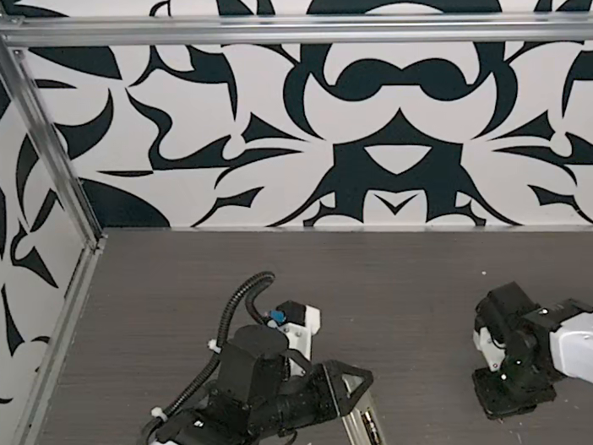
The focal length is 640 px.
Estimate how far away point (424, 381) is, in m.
1.044
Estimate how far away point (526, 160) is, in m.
1.166
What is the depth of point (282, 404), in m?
0.686
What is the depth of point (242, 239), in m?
1.243
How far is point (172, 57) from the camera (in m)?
1.006
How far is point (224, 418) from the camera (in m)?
0.641
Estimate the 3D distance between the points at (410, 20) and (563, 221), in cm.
52.7
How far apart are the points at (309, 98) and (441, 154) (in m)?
0.253
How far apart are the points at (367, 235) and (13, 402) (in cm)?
67.4
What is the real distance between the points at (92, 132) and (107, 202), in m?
0.154
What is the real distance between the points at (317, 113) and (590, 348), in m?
0.655
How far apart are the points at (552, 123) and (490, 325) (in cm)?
48.1
